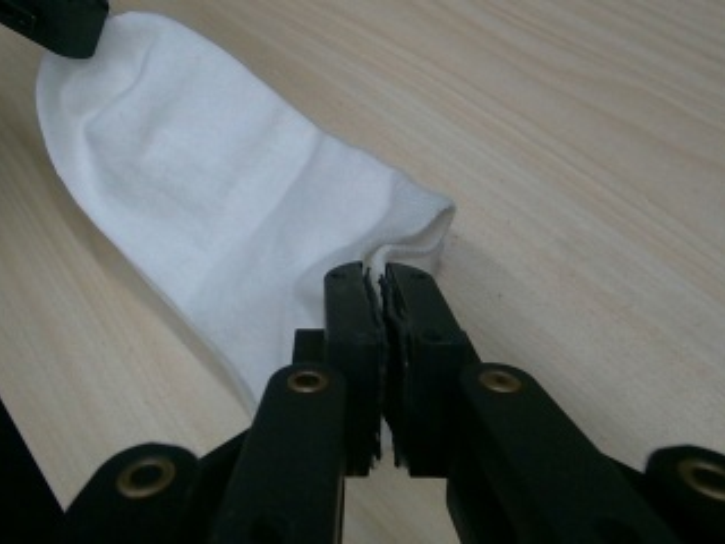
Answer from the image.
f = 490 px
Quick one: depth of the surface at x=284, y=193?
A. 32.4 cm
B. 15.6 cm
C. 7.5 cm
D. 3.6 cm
B
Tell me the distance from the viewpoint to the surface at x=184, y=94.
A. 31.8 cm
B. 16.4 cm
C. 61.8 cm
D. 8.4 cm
B
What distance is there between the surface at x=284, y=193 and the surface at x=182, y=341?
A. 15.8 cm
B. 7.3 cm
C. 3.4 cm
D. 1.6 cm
B
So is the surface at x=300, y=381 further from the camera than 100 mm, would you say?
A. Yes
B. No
B
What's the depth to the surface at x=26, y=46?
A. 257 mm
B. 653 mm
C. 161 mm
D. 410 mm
A
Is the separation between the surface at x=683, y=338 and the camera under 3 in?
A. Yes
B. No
B
